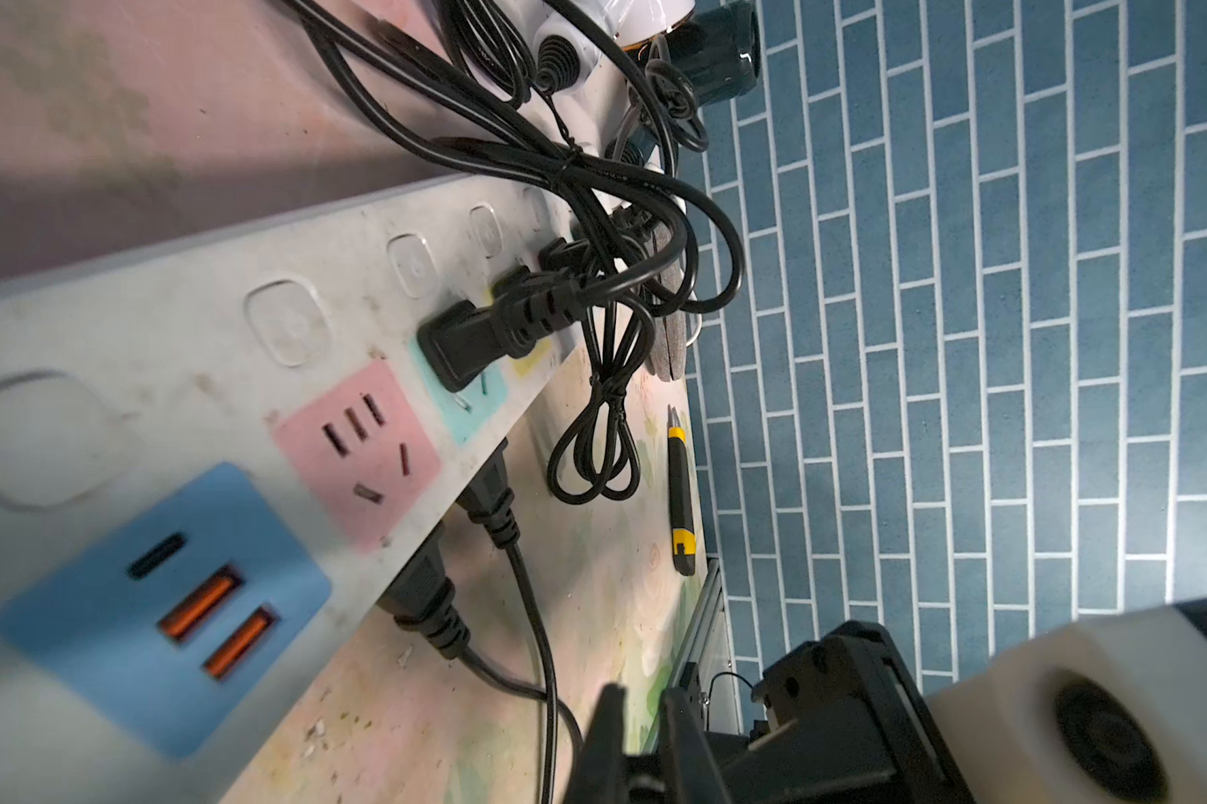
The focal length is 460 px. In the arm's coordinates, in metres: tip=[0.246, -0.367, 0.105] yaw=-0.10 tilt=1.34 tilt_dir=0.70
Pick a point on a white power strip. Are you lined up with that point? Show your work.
White power strip: pixel (239, 449)
Going straight down, the gripper lands at: (321, 667)
Error right in the image ≈ -0.047 m
Error up in the image ≈ 0.042 m
Image right, in the arm's axes = (cos(yaw), sin(yaw)) = (cos(-0.10), sin(-0.10)) = (0.995, -0.100)
Image up, in the arm's axes = (-sin(yaw), cos(yaw)) = (0.100, 0.995)
Move = error right · image right + error up · image up = -0.047 · (0.995, -0.100) + 0.042 · (0.100, 0.995) = (-0.043, 0.046) m
Target = tip + move = (0.246, -0.367) + (-0.043, 0.046) = (0.203, -0.321) m
Distance to move = √((-0.043)² + 0.046²) = 0.063 m
Lined up (within 0.02 m)? 0.063 ≥ 0.02, so no
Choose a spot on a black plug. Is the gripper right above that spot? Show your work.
Black plug: pixel (416, 599)
Going straight down, the gripper lands at: (321, 667)
Error right in the image ≈ 0.011 m
Error up in the image ≈ 0.016 m
Image right, in the arm's axes = (cos(yaw), sin(yaw)) = (cos(-0.10), sin(-0.10)) = (0.995, -0.100)
Image up, in the arm's axes = (-sin(yaw), cos(yaw)) = (0.100, 0.995)
Move = error right · image right + error up · image up = 0.011 · (0.995, -0.100) + 0.016 · (0.100, 0.995) = (0.013, 0.015) m
Target = tip + move = (0.246, -0.367) + (0.013, 0.015) = (0.259, -0.352) m
Distance to move = √(0.013² + 0.015²) = 0.01985 m
Lined up (within 0.02 m)? 0.01985 < 0.02, so yes
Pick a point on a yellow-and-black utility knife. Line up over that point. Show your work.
Yellow-and-black utility knife: pixel (679, 460)
Going straight down, the gripper lands at: (321, 667)
Error right in the image ≈ 0.340 m
Error up in the image ≈ 0.130 m
Image right, in the arm's axes = (cos(yaw), sin(yaw)) = (cos(-0.10), sin(-0.10)) = (0.995, -0.100)
Image up, in the arm's axes = (-sin(yaw), cos(yaw)) = (0.100, 0.995)
Move = error right · image right + error up · image up = 0.340 · (0.995, -0.100) + 0.130 · (0.100, 0.995) = (0.351, 0.095) m
Target = tip + move = (0.246, -0.367) + (0.351, 0.095) = (0.597, -0.272) m
Distance to move = √(0.351² + 0.095²) = 0.364 m
Lined up already (within 0.02 m)? 0.364 ≥ 0.02, so no
